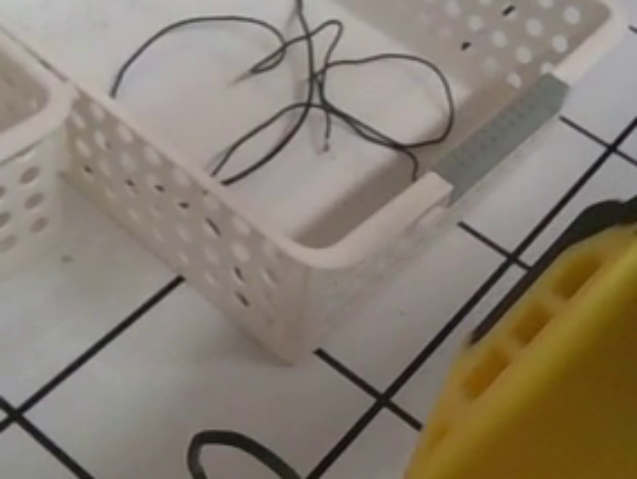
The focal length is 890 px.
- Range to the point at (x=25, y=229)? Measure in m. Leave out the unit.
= 0.354
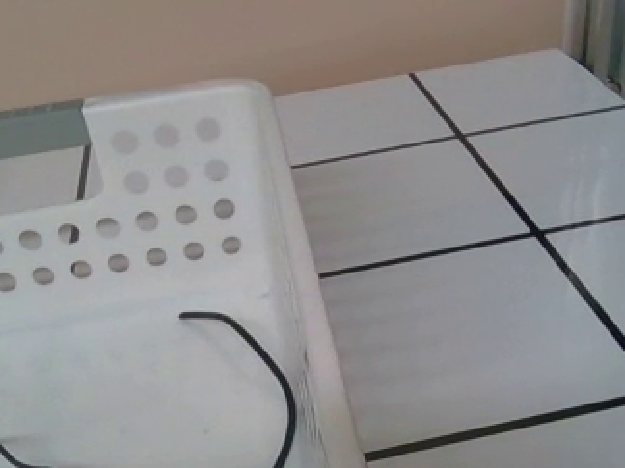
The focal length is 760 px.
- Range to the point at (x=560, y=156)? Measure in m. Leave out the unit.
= 0.377
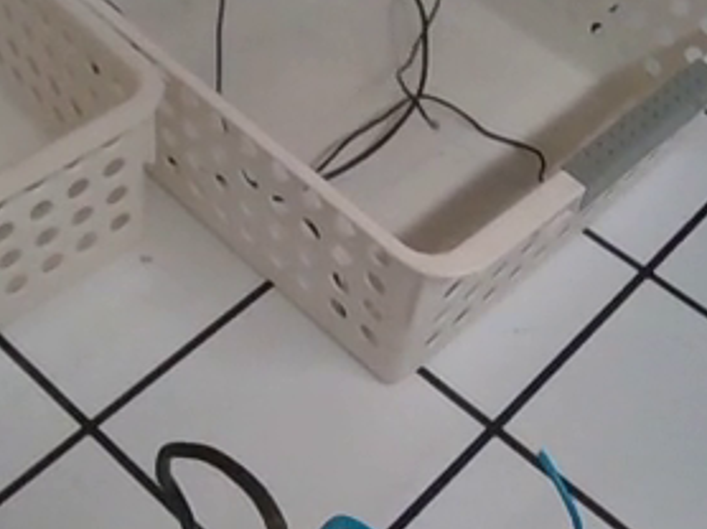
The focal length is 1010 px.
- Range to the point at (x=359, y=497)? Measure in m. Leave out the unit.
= 0.333
